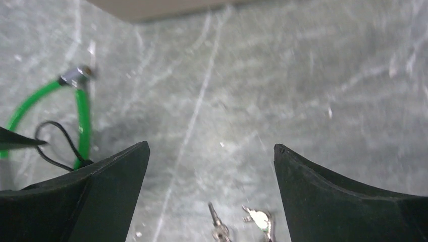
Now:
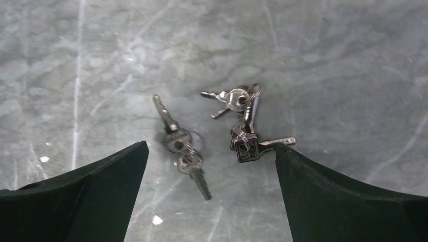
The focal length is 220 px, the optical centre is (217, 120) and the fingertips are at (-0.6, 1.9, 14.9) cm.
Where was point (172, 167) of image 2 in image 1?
out of view
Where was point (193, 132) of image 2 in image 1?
[230, 227]
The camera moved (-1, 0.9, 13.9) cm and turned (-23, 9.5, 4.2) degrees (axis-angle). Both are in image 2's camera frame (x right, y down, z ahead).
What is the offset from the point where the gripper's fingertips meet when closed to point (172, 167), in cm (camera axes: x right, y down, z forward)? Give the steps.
Same point in image 1: out of view, so can't triangulate
Depth by eye ≈ 16.7 cm
Right of the camera = (x - centre x) × depth / focal length = (172 - 217) × 16.7 / 220 = -3.4 cm
Down from the camera = (y - centre y) × depth / focal length = (167 - 120) × 16.7 / 220 = 3.6 cm
Offset = (right, down, depth) - fingertips = (-3.4, 3.6, 16.7) - (-0.6, 1.9, 14.9) = (-2.8, 1.7, 1.8) cm
Would closing now pinch that exact spot? no
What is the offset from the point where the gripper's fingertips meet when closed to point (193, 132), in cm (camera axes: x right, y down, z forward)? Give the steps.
Same point in image 1: (230, 227)
Lens distortion: small
Without the rotation = (230, 227) rotated by (23, -9.5, -4.2) degrees = (197, 131)
Shift in x = 197 - 193 = 4 px, too small to triangulate
Depth by eye ≈ 15.7 cm
Right of the camera = (x - centre x) × depth / focal length = (193 - 217) × 15.7 / 220 = -1.7 cm
Down from the camera = (y - centre y) × depth / focal length = (132 - 120) × 15.7 / 220 = 0.9 cm
Offset = (right, down, depth) - fingertips = (-1.7, 0.9, 15.7) - (-0.6, 1.9, 14.9) = (-1.1, -1.0, 0.8) cm
Would closing now pinch that exact spot? maybe
